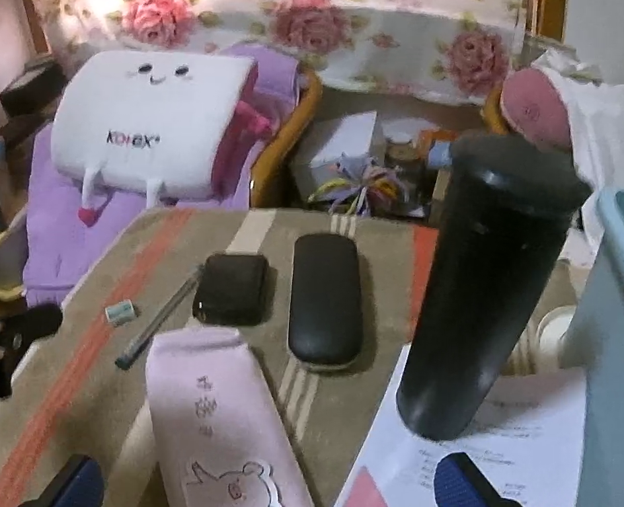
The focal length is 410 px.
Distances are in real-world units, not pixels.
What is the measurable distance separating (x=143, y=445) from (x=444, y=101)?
3.211 ft

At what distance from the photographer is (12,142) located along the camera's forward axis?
0.824 metres

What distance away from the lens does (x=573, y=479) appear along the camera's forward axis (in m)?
0.201

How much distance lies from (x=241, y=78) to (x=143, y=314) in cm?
46.6

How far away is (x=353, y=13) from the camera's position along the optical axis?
0.849m

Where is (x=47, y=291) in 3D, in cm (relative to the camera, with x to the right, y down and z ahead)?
(-51.3, 5.2, 67.5)

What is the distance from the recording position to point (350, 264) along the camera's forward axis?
370mm

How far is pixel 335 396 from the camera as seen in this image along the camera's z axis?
29.8 cm

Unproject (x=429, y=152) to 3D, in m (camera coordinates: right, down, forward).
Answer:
(0.276, -0.246, 0.919)

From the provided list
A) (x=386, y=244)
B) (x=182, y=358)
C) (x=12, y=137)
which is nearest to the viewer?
(x=182, y=358)

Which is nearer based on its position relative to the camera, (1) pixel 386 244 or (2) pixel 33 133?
(1) pixel 386 244

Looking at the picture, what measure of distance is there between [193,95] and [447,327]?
2.000 ft

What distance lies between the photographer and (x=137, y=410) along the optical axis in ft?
0.923

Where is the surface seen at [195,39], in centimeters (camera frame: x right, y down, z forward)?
(-28.0, -57.6, 93.2)

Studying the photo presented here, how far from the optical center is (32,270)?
0.706 meters

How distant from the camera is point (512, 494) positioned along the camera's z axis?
0.221 metres

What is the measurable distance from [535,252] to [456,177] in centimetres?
4.8

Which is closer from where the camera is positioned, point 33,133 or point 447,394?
point 447,394

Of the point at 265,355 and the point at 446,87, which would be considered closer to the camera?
the point at 265,355

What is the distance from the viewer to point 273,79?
80.5cm

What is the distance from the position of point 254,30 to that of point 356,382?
0.914 m

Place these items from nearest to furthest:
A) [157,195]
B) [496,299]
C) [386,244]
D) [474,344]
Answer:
[496,299] → [474,344] → [386,244] → [157,195]

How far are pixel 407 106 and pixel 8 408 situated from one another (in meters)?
1.022
